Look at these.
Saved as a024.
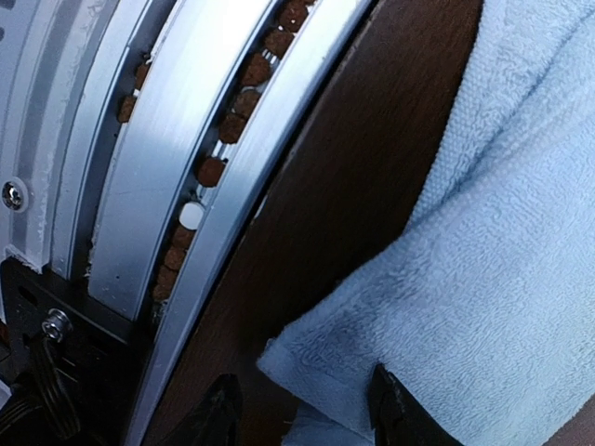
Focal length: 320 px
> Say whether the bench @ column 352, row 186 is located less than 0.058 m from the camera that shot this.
No.
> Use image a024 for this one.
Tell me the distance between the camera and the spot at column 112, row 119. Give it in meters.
0.074 m.
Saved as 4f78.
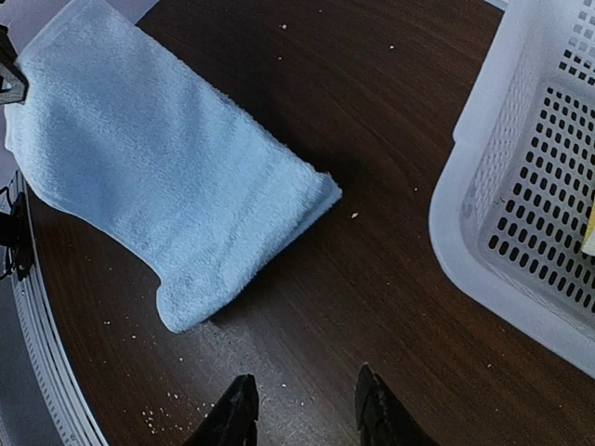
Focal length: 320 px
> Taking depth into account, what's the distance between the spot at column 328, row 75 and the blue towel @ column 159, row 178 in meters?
0.189 m.
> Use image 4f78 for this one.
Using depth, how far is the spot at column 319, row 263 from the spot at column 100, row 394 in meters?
0.329 m.
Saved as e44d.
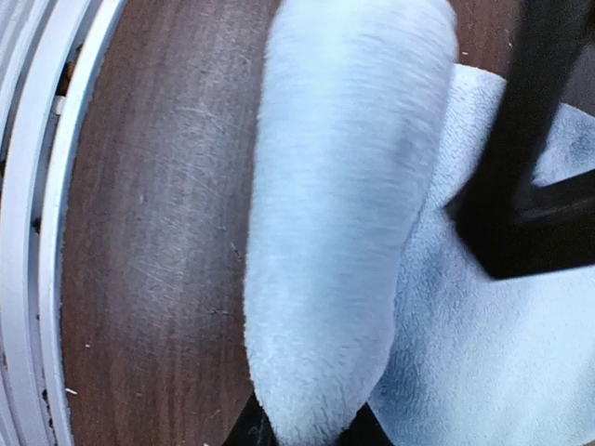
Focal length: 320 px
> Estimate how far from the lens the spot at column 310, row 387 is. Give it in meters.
0.066 m.
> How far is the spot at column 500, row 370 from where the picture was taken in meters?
0.100 m.
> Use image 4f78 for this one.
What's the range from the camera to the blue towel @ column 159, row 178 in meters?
0.240 m.
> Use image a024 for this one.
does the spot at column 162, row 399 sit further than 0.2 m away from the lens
No.
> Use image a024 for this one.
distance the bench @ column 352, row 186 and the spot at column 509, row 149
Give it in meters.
0.045 m.
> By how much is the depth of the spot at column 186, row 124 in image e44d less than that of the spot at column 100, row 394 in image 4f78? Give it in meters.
0.201 m.
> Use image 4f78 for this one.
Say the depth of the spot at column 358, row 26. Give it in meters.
0.296 m.
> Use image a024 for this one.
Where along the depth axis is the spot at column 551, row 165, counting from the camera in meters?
0.070 m.
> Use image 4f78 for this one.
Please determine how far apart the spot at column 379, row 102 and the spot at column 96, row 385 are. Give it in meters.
0.462 m.
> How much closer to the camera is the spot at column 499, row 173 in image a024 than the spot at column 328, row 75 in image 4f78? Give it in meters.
0.219 m.
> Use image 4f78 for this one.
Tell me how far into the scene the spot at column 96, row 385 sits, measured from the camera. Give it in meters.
0.305 m.
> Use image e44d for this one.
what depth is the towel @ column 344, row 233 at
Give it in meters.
0.079 m.
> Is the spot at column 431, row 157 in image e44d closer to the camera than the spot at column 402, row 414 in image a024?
No.
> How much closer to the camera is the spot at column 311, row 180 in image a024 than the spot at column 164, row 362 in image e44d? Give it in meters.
0.026 m.
